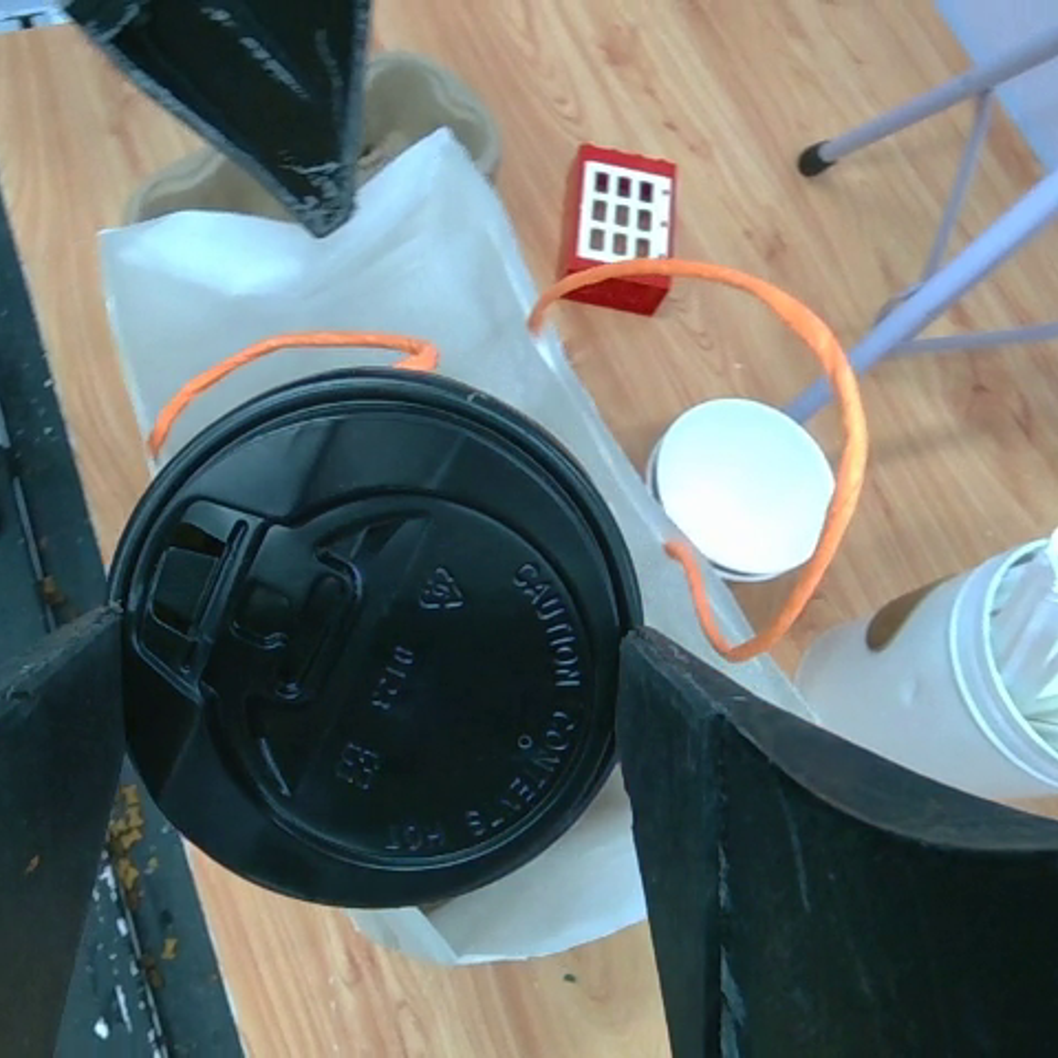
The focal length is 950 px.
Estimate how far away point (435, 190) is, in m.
0.285
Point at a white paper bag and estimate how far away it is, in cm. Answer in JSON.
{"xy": [228, 281], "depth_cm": 26.7}
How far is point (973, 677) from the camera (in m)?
0.384
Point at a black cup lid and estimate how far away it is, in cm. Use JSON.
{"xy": [375, 589], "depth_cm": 14.4}
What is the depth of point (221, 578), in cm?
14.3
